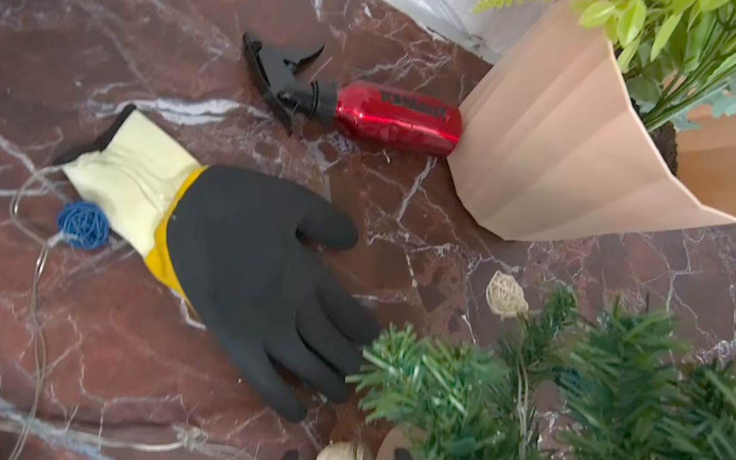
d(the surface at 162,193, the surface at 616,248):
51.6 cm.
the surface at 535,279 camera depth:
45.3 cm.
the surface at 611,82 camera distance:
25.8 cm.
